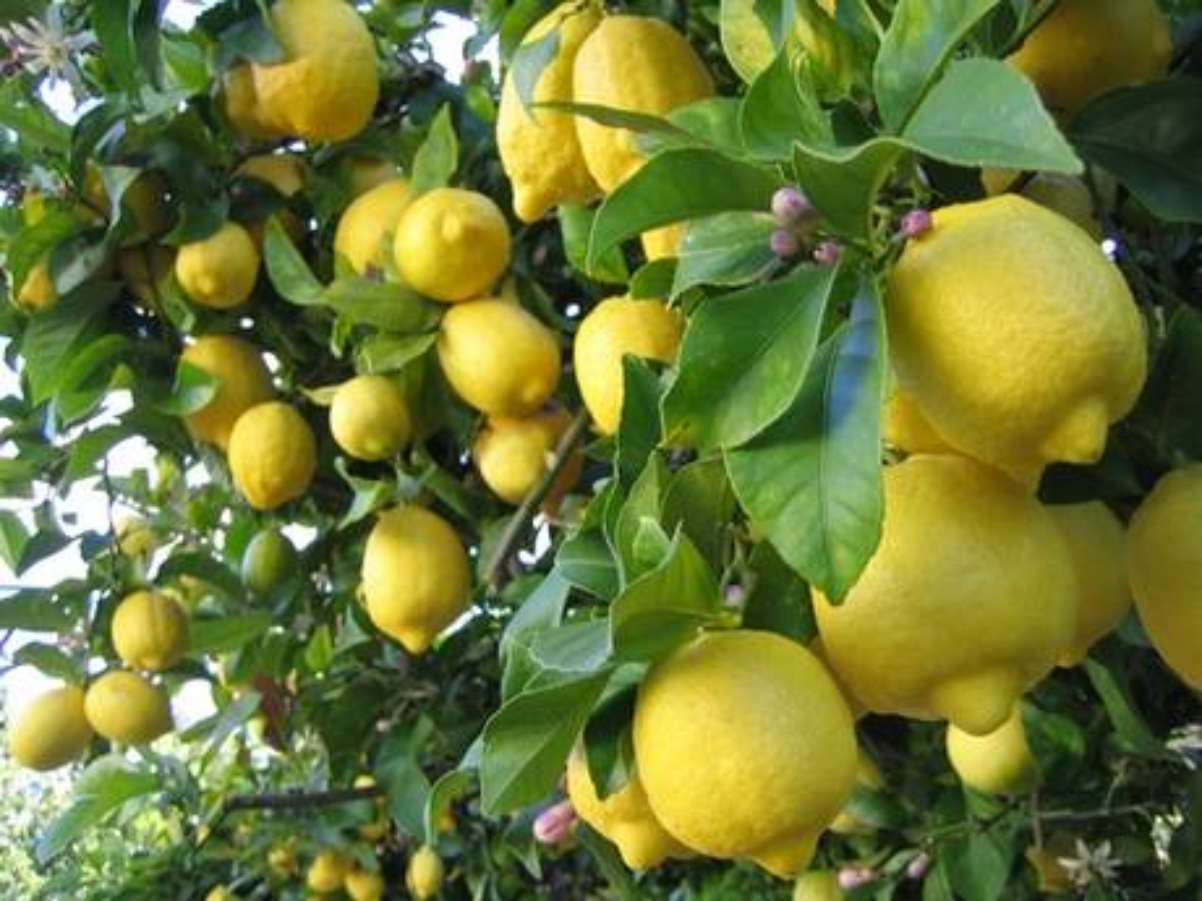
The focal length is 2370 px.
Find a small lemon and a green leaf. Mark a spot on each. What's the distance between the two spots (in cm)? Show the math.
Small lemon: at (746, 748), depth: about 69.2 cm
Green leaf: at (824, 460), depth: about 67.7 cm
Offset across the image: about 8.7 cm
Depth offset = 69.2 - 67.7 = 1.5 cm
Total distance = sqrt(offset across the image^2 + depth offset^2) = sqrt(8.7^2 + 1.5^2) = 8.8 cm
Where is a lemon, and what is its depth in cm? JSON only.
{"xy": [1015, 335], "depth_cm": 66.2}
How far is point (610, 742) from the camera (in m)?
0.75
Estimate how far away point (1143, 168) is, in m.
0.81
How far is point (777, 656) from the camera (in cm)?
70.9
